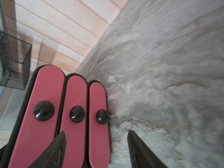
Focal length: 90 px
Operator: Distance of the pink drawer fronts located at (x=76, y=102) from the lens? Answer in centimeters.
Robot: 19.2 cm.
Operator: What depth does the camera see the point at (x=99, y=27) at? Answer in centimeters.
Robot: 41.9 cm.
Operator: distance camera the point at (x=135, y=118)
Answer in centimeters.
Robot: 19.3 cm.
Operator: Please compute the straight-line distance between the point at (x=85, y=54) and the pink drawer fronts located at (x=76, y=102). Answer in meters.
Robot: 0.419 m.
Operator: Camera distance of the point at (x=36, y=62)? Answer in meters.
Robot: 0.559 m.
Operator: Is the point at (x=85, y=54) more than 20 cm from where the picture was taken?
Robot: Yes.
